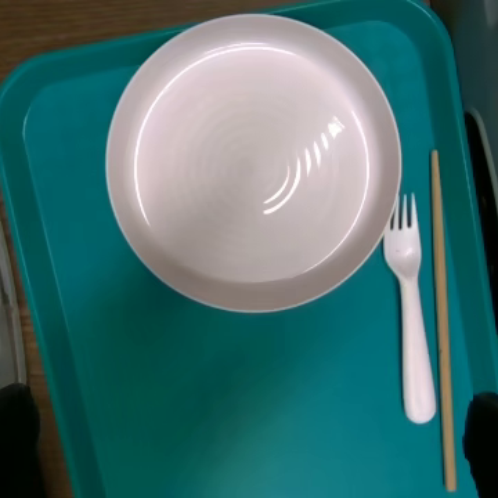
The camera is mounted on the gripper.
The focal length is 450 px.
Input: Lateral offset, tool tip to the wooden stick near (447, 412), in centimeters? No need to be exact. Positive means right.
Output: +14
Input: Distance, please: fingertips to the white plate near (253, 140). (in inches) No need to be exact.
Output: 9
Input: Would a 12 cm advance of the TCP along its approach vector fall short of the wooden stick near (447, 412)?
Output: yes
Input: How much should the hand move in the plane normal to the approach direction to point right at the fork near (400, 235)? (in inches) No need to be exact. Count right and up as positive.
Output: [+4, -2]
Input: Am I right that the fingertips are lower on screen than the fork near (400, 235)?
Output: yes
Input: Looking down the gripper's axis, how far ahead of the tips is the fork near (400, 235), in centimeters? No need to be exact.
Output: 21
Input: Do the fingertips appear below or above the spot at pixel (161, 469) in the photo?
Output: above
